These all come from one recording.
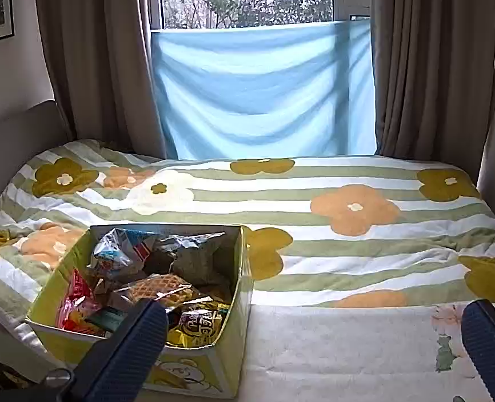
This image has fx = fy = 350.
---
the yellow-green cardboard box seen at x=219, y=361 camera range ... 0.38 m.
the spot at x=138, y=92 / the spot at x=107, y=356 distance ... 1.71 m.
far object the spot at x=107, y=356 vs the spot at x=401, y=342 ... The spot at x=401, y=342.
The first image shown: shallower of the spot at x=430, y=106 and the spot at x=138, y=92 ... The spot at x=430, y=106.
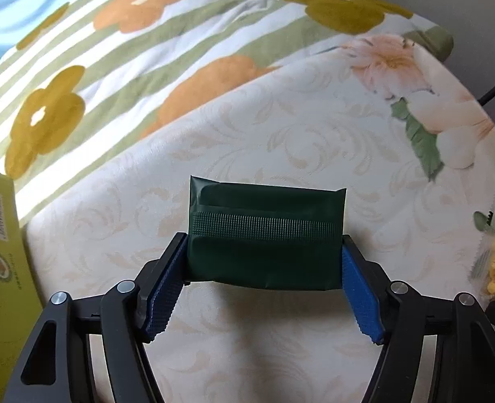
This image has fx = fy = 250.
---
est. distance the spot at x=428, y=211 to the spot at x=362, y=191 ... 0.05 m.
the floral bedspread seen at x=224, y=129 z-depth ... 0.16 m.
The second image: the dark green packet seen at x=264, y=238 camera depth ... 0.11 m.
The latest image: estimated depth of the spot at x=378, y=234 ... 0.14 m.
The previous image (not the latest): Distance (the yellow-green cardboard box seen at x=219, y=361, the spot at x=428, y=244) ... 0.77 m.
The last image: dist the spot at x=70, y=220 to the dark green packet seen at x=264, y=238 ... 0.14 m.
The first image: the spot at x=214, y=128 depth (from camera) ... 1.78 m.
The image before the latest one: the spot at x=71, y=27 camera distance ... 1.43 m.
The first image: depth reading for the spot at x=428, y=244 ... 0.92 m.
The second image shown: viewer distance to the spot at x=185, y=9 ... 0.46 m.
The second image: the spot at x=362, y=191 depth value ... 0.14 m.
